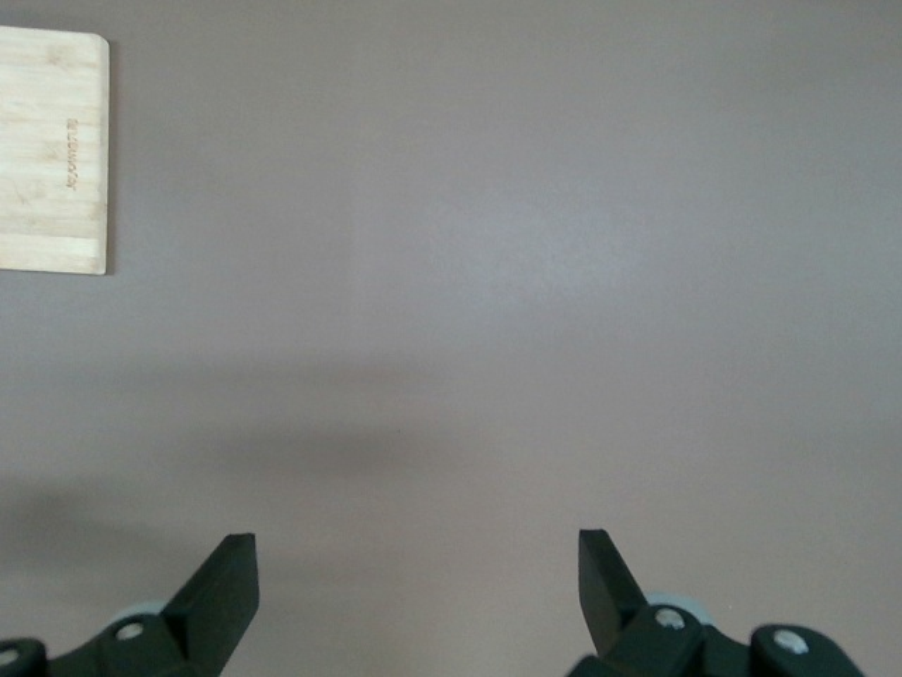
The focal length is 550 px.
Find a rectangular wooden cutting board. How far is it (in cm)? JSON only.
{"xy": [54, 71], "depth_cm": 54.5}
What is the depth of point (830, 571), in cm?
61.4
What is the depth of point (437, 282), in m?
0.583
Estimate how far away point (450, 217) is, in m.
0.579
